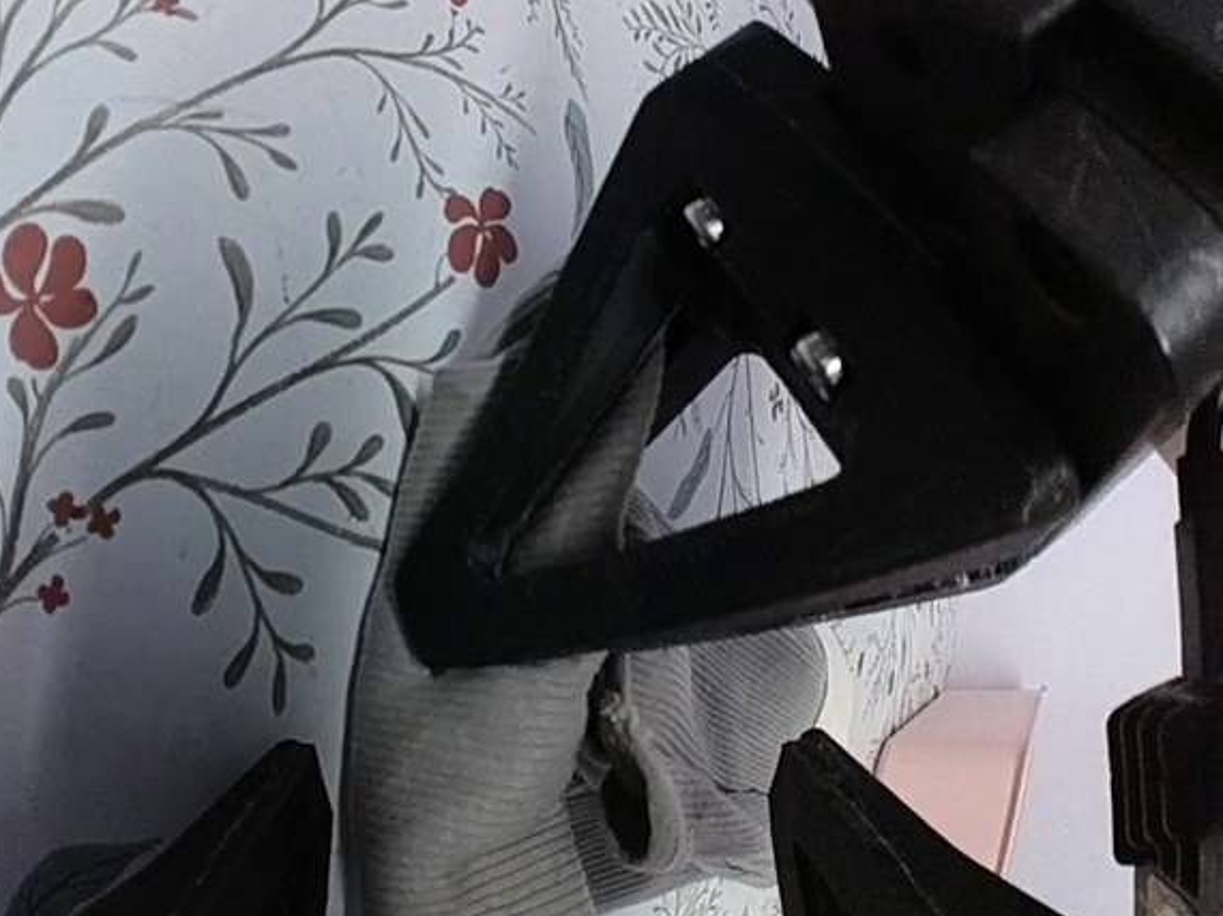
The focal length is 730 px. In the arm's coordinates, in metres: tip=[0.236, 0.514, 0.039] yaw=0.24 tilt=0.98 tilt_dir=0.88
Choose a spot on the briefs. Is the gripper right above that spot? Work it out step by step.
Briefs: at (473, 751)
Spot straight below the gripper: (535, 771)
Error right in the image ≈ -0.005 m
Error up in the image ≈ 0.003 m
Image right, in the arm's axes = (cos(yaw), sin(yaw)) = (cos(0.24), sin(0.24)) = (0.971, 0.238)
Image up, in the arm's axes = (-sin(yaw), cos(yaw)) = (-0.238, 0.971)
Move = error right × image right + error up × image up = -0.005 × (0.971, 0.238) + 0.003 × (-0.238, 0.971) = (-0.006, 0.002) m
Target = tip + move = (0.236, 0.514) + (-0.006, 0.002) = (0.230, 0.516) m
Distance to move = √((-0.006)² + 0.002²) = 0.006 m
Lined up (within 0.02 m)? 0.006 < 0.02, so yes
